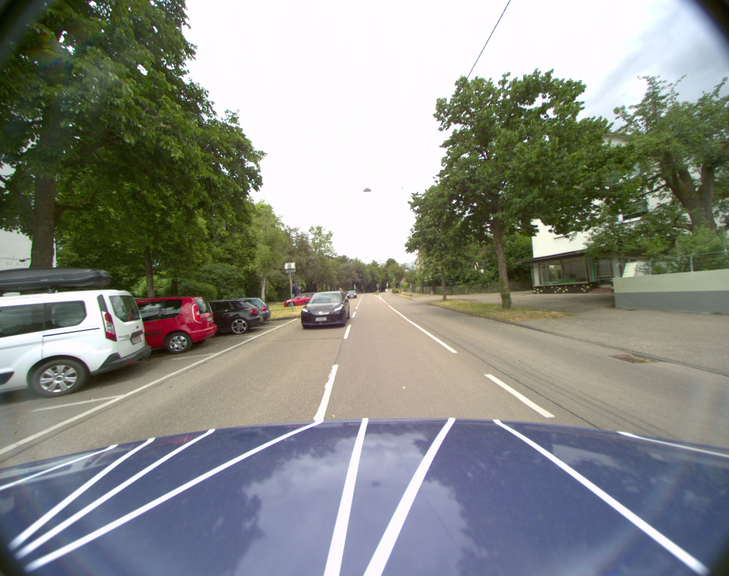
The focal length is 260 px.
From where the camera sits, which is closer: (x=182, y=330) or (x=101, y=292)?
(x=101, y=292)

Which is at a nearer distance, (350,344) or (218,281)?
(350,344)

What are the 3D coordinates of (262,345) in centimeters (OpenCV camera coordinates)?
(-336, 175, 828)

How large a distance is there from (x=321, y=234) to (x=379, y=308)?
3648 centimetres

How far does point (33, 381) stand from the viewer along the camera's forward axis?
4.14 meters

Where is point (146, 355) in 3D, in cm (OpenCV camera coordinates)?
(-511, 149, 595)

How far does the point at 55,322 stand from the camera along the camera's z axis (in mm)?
4332

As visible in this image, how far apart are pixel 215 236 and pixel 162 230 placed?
2314cm

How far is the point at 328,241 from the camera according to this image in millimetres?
55300

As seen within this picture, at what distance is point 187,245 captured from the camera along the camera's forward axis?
63.3ft

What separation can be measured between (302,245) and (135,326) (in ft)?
92.6

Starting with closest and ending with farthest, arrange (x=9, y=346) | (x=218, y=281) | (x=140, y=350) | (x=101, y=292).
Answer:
(x=9, y=346)
(x=101, y=292)
(x=140, y=350)
(x=218, y=281)

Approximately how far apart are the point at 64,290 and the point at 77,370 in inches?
57.4

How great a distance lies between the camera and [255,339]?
932cm

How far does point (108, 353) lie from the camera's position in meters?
4.66

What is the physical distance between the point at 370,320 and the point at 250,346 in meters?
6.51

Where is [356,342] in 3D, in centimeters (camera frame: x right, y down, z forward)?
(-30, 163, 801)

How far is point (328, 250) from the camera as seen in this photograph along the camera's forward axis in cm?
5146

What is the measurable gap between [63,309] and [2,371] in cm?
114

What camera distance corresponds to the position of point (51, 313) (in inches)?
170

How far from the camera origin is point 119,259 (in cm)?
1881

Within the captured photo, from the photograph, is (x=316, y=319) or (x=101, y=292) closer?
(x=101, y=292)

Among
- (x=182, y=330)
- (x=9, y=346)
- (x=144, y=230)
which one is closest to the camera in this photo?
(x=9, y=346)
